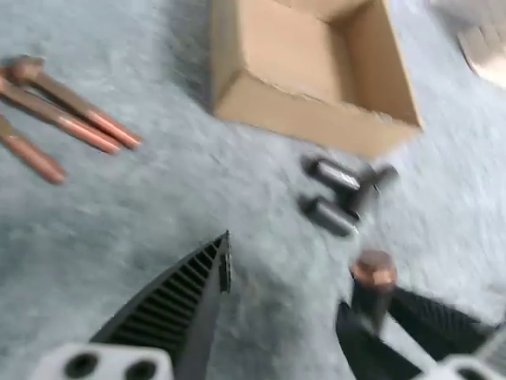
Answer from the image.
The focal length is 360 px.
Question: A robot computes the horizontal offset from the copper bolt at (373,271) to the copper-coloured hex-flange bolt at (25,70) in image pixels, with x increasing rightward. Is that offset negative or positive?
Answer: negative

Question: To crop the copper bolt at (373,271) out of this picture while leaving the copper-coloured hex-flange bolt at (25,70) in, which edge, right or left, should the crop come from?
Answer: right

